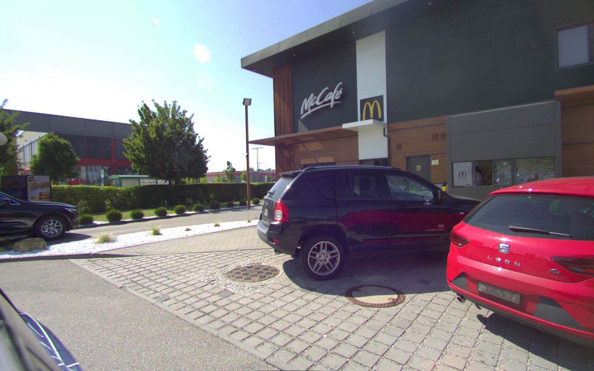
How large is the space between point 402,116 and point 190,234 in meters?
11.4

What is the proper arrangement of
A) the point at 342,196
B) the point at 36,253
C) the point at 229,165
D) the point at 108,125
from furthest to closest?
the point at 229,165 > the point at 108,125 > the point at 36,253 > the point at 342,196

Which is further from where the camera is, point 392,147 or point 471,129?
point 392,147

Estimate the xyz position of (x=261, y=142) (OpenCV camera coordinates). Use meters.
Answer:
(-1.95, -2.57, 19.24)

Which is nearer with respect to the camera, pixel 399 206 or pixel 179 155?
pixel 399 206

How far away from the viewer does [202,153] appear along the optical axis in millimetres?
20423

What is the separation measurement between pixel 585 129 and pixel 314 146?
11.8 m

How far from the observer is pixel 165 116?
799 inches

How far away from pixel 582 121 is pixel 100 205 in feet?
71.7

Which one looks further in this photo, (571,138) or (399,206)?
(571,138)

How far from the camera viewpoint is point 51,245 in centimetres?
839

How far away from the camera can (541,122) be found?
1078 cm

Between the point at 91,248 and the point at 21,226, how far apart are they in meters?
3.39

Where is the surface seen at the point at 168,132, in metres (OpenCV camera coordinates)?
(-7.27, -2.95, 18.09)

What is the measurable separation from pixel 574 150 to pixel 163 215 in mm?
16429

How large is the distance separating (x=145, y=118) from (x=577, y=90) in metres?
20.3

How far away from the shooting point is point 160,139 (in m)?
18.4

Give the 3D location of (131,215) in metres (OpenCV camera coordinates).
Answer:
(-7.82, 1.48, 14.97)

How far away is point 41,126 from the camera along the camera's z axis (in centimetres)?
4443

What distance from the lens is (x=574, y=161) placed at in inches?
436

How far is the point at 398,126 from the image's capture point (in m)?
15.2

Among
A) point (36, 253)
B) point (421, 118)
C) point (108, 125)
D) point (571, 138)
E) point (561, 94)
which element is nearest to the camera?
point (36, 253)

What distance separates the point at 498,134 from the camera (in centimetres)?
1160
